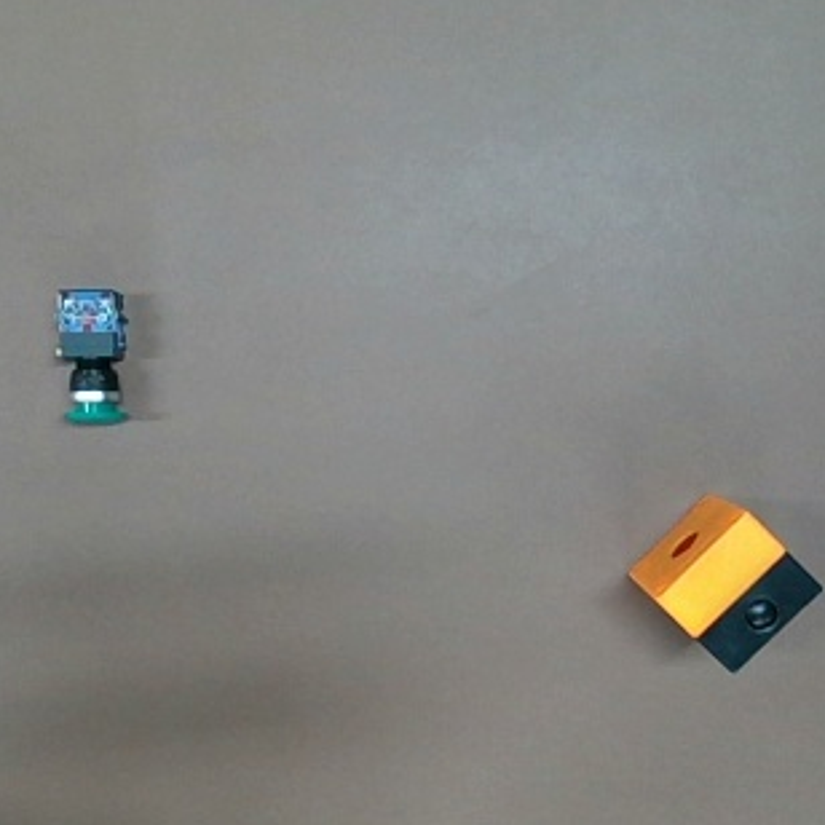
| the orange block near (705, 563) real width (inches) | 2.8 |
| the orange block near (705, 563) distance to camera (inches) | 22.9 |
